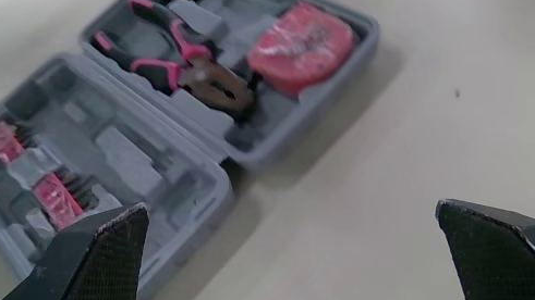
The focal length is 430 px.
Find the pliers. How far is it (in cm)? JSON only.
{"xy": [206, 79], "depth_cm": 27.4}
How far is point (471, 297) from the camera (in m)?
0.09
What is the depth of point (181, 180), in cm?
24.3
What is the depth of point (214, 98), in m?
0.27
